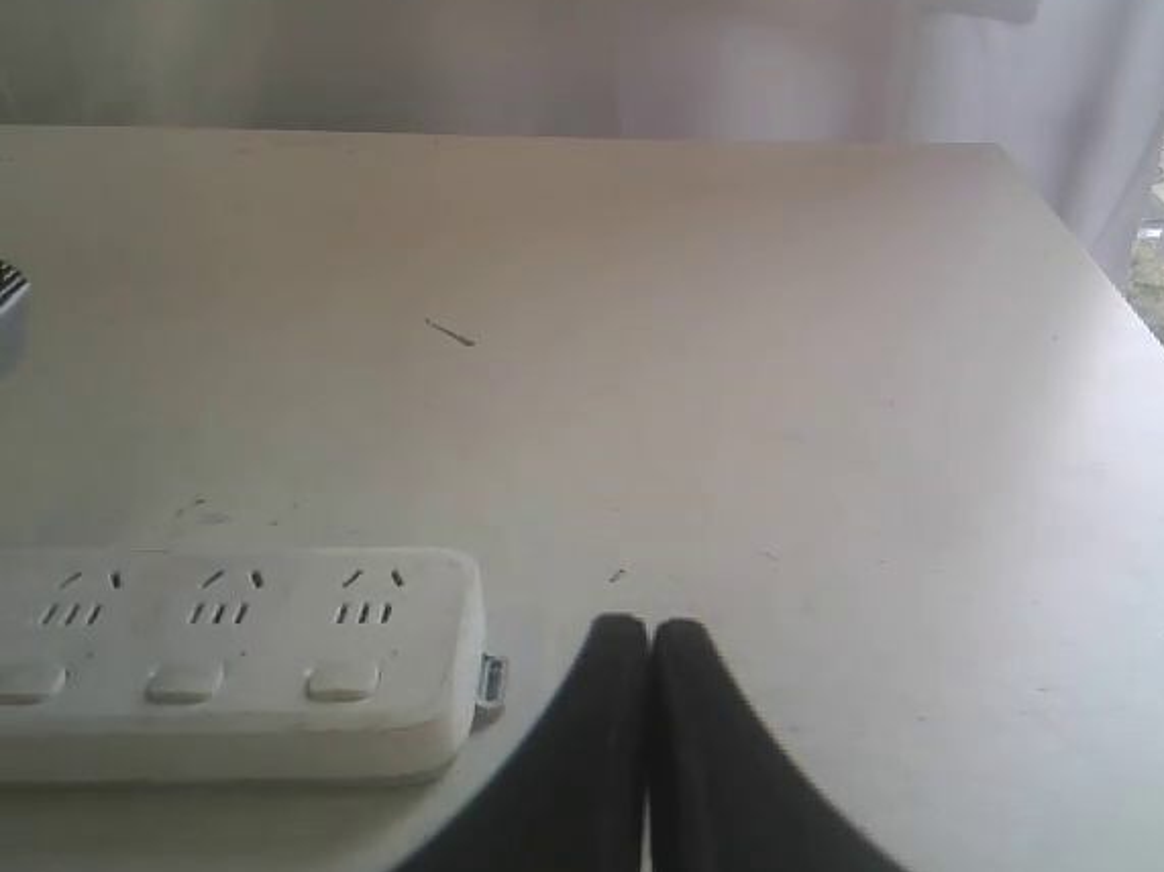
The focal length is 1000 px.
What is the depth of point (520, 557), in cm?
33.4
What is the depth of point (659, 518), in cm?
35.2
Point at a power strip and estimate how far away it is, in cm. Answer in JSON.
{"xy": [300, 663], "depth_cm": 24.9}
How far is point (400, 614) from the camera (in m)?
0.264
